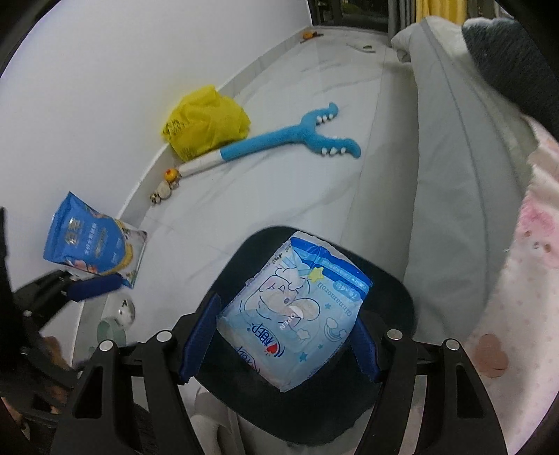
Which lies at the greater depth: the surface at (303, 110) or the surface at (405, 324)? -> The surface at (303, 110)
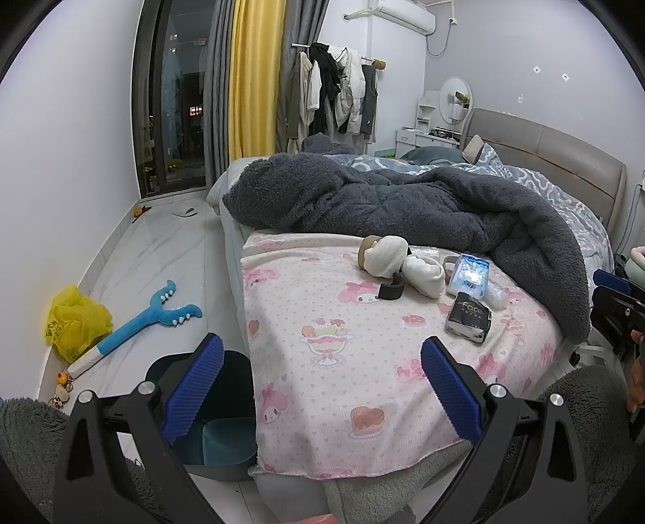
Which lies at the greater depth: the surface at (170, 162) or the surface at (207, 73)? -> The surface at (170, 162)
